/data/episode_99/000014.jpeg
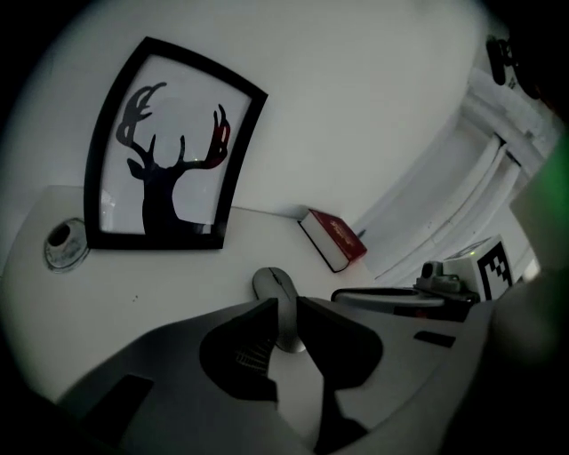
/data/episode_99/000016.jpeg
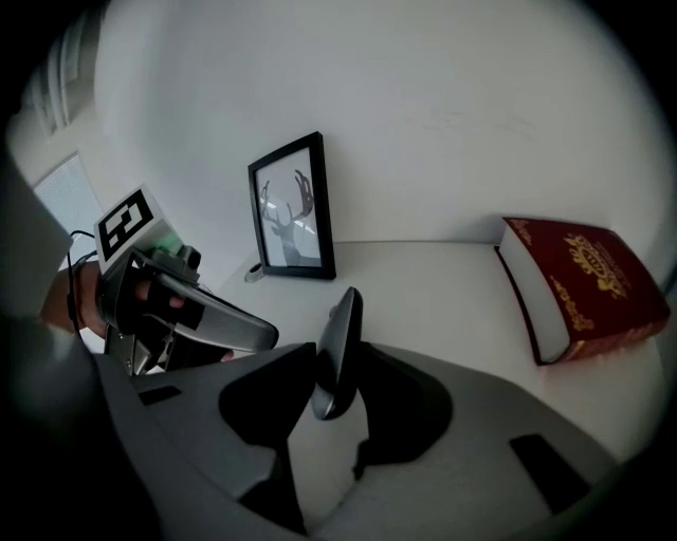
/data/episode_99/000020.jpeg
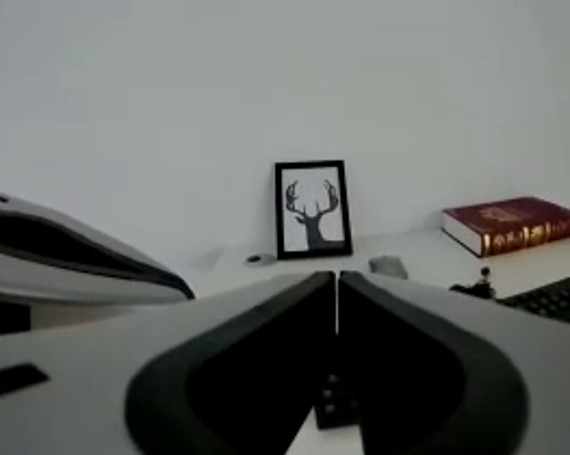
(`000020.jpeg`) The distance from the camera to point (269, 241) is 0.774 metres.
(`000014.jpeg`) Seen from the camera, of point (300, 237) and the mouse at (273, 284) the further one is point (300, 237).
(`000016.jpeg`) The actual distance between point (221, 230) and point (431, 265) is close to 0.544 metres.
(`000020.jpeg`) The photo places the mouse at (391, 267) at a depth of 0.584 metres.
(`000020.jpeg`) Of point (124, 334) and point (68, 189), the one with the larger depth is point (68, 189).
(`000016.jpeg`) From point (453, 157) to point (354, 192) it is 0.138 metres.
